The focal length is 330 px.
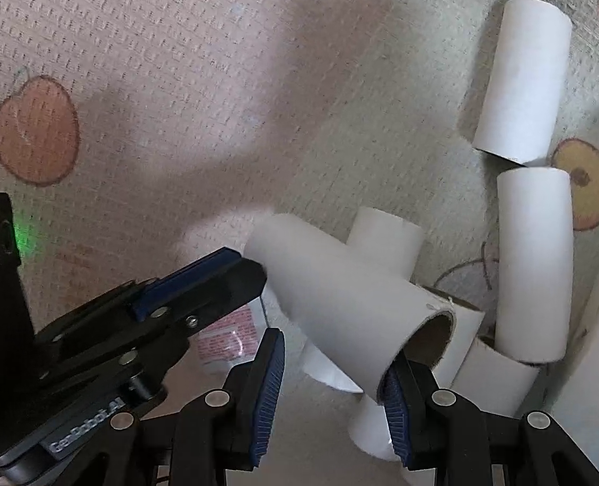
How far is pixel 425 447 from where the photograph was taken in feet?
0.188

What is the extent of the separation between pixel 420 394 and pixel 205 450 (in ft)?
0.179

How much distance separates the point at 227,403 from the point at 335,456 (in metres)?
0.182

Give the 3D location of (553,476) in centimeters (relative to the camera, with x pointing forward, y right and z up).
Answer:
(3.7, 5.1, -4.8)

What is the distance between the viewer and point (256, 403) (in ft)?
0.241

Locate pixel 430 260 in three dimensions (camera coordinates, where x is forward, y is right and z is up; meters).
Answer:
(0.177, 0.075, -0.010)

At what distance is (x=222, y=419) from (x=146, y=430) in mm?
20

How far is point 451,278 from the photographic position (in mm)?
175

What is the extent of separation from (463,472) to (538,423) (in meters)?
0.026

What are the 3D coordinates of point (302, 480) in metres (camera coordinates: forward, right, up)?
(0.210, -0.002, -0.190)

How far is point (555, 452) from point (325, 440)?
7.59 inches

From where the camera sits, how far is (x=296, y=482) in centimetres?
21.1

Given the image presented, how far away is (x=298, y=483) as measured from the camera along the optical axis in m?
0.211

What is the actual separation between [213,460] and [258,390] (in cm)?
2.7

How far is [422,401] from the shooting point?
0.071 meters

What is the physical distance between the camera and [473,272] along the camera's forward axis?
17.1 centimetres

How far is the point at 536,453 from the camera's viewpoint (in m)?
0.044

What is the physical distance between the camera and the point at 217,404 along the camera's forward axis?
70mm
